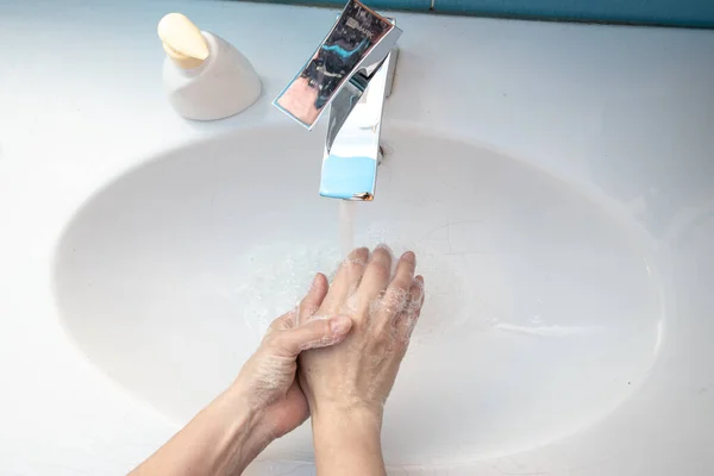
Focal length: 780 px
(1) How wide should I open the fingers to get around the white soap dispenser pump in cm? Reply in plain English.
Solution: My estimate is 7.9 centimetres.
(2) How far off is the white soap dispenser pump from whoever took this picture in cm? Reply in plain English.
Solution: 72.6 centimetres, roughly.
